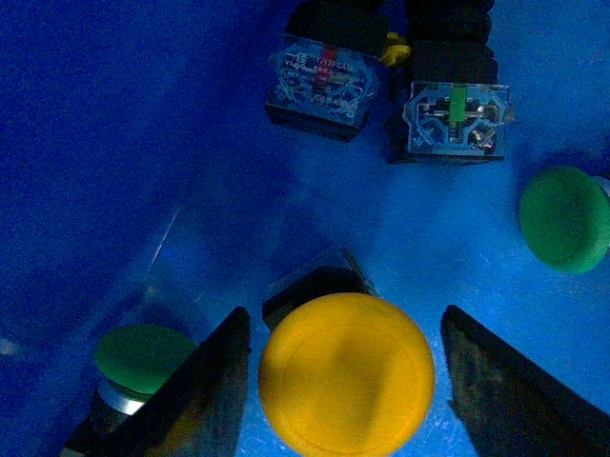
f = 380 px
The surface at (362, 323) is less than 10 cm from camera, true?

Yep.

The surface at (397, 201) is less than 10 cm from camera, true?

Nope.

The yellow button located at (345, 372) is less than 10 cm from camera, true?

Yep.

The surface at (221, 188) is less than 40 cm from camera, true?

Yep.

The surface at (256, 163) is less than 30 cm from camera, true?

Yep.

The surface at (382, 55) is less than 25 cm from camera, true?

Yep.

